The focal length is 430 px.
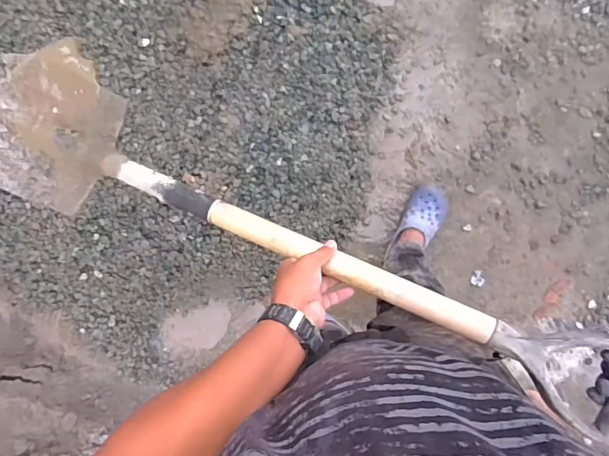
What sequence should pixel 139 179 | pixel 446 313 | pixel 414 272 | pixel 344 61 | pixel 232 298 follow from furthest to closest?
1. pixel 232 298
2. pixel 344 61
3. pixel 414 272
4. pixel 139 179
5. pixel 446 313

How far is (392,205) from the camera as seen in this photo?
4.437 ft

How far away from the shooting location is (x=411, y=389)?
33.5 centimetres

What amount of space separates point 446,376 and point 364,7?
116.7 centimetres

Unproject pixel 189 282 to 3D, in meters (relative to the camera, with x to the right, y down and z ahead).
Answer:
(-0.357, 0.167, 1.310)

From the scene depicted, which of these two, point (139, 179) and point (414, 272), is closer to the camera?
point (139, 179)

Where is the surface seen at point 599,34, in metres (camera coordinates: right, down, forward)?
(0.821, -0.541, 1.257)

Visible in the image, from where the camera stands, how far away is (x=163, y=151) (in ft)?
4.064

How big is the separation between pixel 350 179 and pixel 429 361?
96.7 centimetres

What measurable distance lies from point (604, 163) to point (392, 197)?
23.36 inches

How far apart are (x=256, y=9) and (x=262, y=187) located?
0.471m

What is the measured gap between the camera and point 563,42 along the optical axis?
1.277 metres

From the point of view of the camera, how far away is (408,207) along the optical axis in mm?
1312

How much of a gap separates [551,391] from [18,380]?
137.6 centimetres

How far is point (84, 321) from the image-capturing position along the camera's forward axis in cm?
135.1

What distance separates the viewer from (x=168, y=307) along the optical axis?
1.375 meters

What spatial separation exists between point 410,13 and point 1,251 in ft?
4.674

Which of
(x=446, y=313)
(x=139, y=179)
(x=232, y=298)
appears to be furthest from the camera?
(x=232, y=298)

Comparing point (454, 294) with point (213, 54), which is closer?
point (213, 54)

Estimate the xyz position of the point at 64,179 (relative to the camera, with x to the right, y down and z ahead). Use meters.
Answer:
(-0.393, -0.079, 0.686)

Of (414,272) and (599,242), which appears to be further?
(599,242)

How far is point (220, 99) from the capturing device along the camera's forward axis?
1.203 metres

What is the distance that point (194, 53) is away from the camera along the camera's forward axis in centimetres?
120.3
